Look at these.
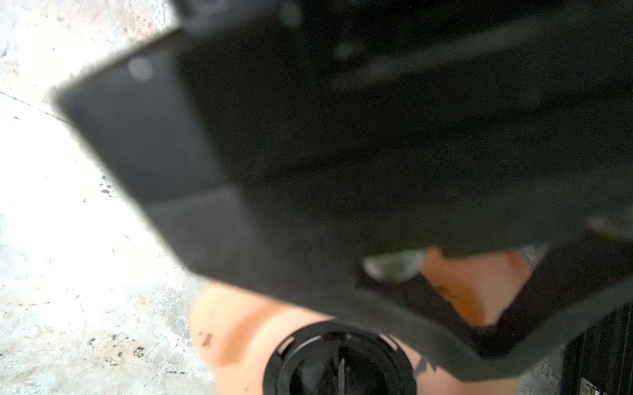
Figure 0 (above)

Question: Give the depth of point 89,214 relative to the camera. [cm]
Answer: 16.4 centimeters

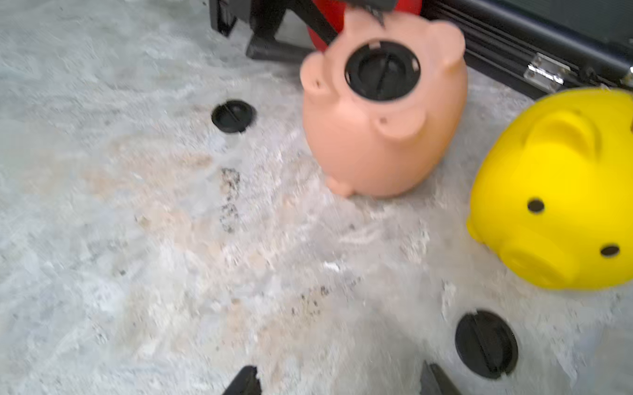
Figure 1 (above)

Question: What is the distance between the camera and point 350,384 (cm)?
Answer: 18.3 centimeters

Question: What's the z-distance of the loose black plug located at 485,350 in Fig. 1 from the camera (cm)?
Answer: 18.7 centimeters

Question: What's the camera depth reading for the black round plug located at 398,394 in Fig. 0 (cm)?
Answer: 8.9 centimeters

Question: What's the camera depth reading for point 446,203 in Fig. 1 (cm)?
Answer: 24.4 centimeters

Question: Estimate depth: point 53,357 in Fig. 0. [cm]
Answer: 17.0 centimeters

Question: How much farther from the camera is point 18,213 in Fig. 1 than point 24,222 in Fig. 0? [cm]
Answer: 8.1 centimeters

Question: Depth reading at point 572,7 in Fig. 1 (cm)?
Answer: 27.9 centimeters

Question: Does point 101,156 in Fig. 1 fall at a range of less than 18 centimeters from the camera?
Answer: no

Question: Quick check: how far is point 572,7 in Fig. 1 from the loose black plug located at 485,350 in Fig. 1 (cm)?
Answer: 29.6 centimeters

